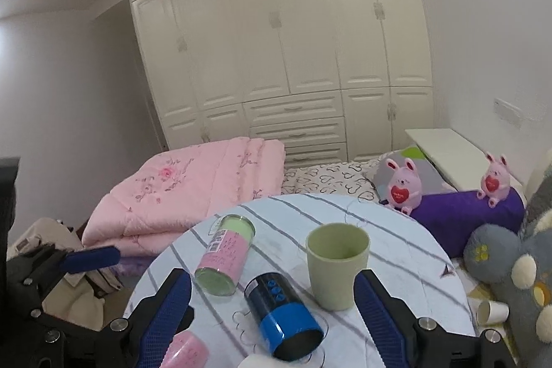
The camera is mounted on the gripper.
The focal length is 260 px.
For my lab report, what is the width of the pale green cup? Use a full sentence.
The breadth of the pale green cup is about 6.9 cm.
